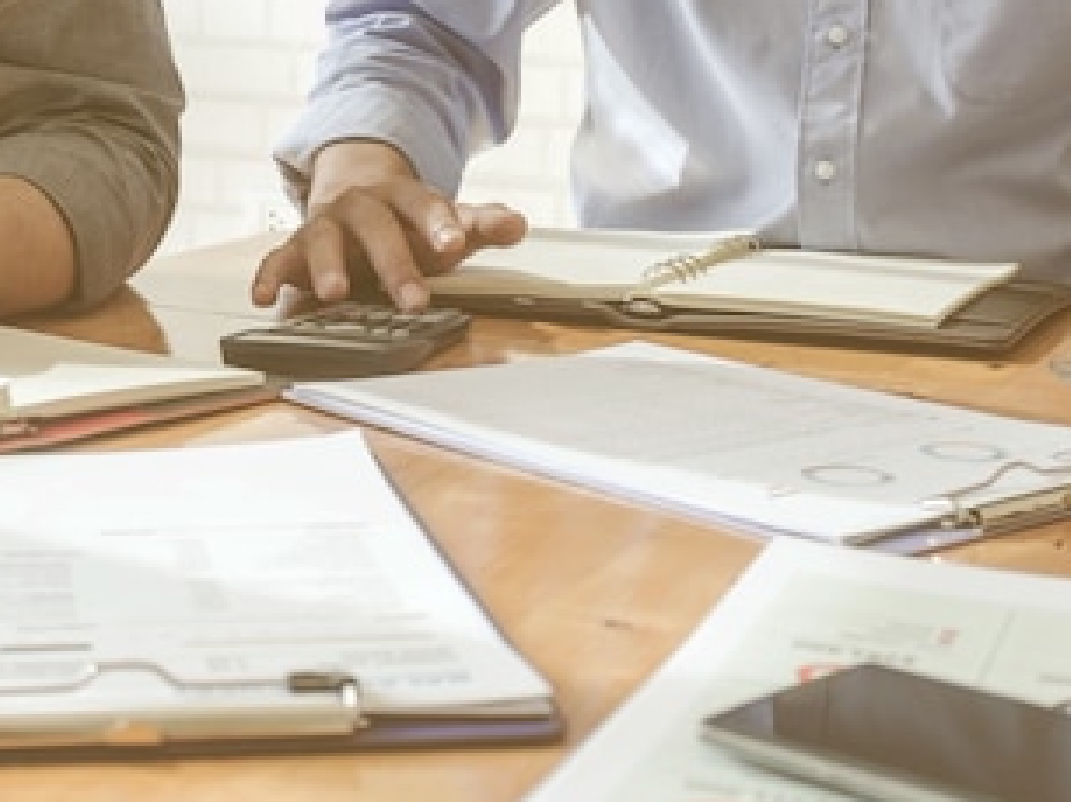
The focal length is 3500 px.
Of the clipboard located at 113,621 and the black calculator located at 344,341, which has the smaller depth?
The clipboard.
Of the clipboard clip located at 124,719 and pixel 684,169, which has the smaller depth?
The clipboard clip located at 124,719.
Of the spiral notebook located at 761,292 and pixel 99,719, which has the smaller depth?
Pixel 99,719.
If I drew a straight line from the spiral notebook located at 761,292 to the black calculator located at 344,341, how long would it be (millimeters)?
206 mm.
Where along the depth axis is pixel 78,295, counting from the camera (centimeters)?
149.9 cm.
